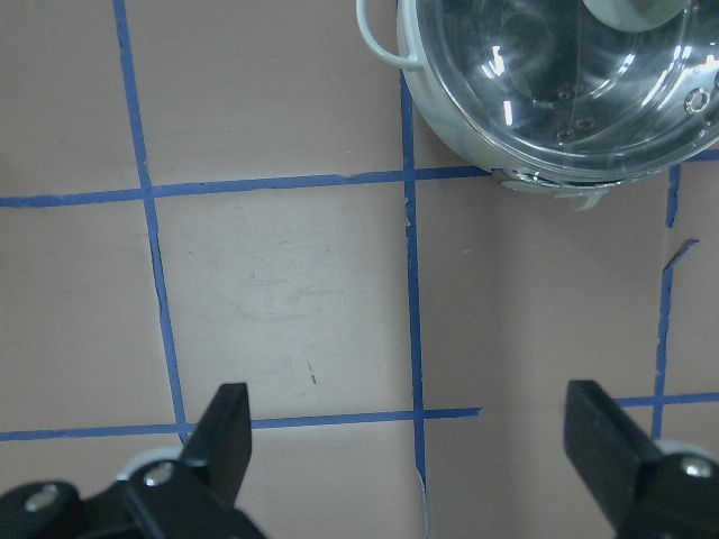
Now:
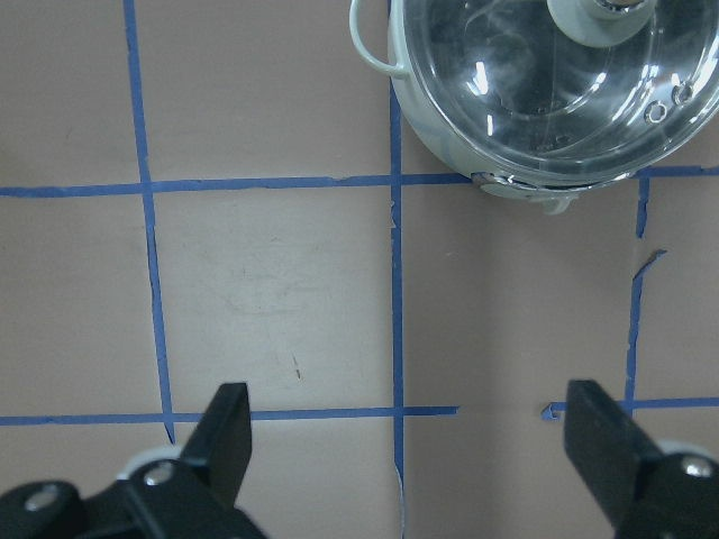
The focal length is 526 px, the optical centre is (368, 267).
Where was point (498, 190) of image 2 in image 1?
[520, 186]
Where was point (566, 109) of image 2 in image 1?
[592, 94]
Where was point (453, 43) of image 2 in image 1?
[468, 26]
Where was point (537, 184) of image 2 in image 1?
[563, 181]
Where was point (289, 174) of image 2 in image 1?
[296, 173]
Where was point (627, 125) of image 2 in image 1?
[657, 109]
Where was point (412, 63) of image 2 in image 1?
[427, 54]
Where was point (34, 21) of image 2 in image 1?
[19, 21]
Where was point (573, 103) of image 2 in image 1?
[599, 88]
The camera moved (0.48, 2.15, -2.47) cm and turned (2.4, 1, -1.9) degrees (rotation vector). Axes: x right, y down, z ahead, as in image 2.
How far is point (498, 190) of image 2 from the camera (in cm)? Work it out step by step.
Same point in image 1: (520, 186)
Lens distortion: small
Corrected for the turn = (520, 186) rotated by (-2.4, -1, 1.9) degrees = (512, 214)
Shift in y = 214 − 190 = 24 px
Pixels from centre = 214 − 267 = -53 px
Depth = (focal length × move down − pixels from centre × move ahead) / shift = (526 × 2.15 − (-53) × (-2.47)) / 24 = (1130.9 − 130.91) / 24 = 999.99 / 24 = 41.7 cm
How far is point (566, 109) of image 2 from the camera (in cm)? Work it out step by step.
Same point in image 1: (592, 94)
Lens distortion: small
Corrected for the turn = (592, 94) rotated by (-2.4, -1, 1.9) degrees = (584, 126)
Shift in x = 584 − 566 = 18 px
Pixels from centre = 584 − 368 = 216 px
Depth = (focal length × move right − pixels from centre × move ahead) / shift = (526 × 0.48 − 216 × (-2.47)) / 18 = (252.48 − (-533.52)) / 18 = 786 / 18 = 43.7 cm
